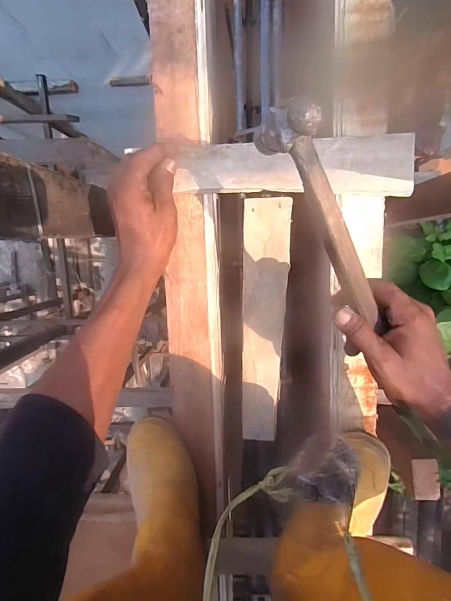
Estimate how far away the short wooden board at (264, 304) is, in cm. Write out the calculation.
Edges: (269, 197), (256, 440)
True size ~ 34.2 cm
Size in pixels = sqrt((269 - 256)**2 + (440 - 197)**2) = 243 px
Focal length ~ 360 px
Distance = focal length * true size / size in pixels = 360 * 34.2 / 243 = 50.7 cm
